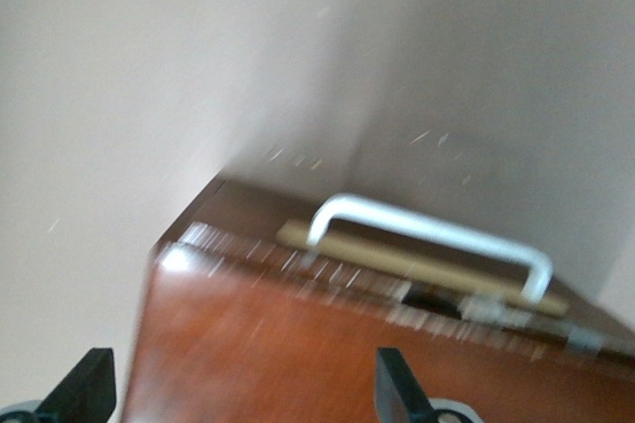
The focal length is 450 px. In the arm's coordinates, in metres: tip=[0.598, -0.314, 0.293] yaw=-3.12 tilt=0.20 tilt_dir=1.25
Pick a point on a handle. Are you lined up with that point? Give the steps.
Handle: at (353, 208)
Spot straight below the gripper: (266, 254)
Error right in the image ≈ 0.056 m
Error up in the image ≈ 0.015 m
Image right, in the arm's axes = (cos(yaw), sin(yaw)) = (cos(-3.12), sin(-3.12)) = (-1.000, -0.022)
Image up, in the arm's axes = (-sin(yaw), cos(yaw)) = (0.022, -1.000)
Move = error right * image right + error up * image up = 0.056 * (-1.000, -0.022) + 0.015 * (0.022, -1.000) = (-0.056, -0.016) m
Target = tip + move = (0.598, -0.314) + (-0.056, -0.016) = (0.542, -0.330) m
Distance to move = sqrt((-0.056)^2 + (-0.016)^2) = 0.058 m
Lined up (within 0.02 m)? 0.058 >= 0.02, so no
